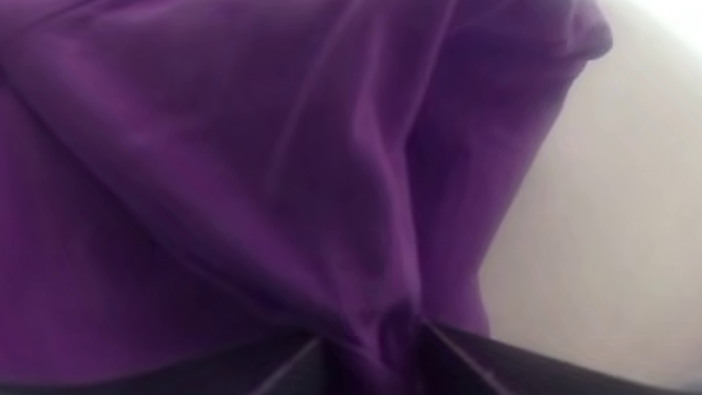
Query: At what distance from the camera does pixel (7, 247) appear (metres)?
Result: 0.109 m
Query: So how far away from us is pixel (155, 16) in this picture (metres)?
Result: 0.108 m
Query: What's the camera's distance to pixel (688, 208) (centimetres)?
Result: 16.1 cm
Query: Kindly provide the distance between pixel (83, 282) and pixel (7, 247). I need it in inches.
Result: 1.0 in
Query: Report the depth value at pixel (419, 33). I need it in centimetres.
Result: 10.2 cm
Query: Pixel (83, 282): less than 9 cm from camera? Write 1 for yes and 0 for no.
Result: 0
